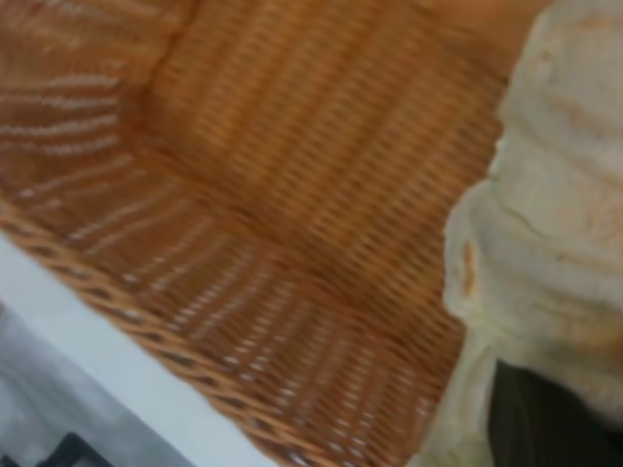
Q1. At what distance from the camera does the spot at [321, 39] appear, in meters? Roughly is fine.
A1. 0.28

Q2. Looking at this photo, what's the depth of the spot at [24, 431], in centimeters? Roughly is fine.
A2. 110

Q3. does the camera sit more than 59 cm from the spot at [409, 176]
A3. no

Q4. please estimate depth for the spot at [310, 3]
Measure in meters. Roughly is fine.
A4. 0.28

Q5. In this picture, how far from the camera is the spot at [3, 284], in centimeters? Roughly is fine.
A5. 35

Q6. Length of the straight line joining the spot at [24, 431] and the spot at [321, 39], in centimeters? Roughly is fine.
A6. 106

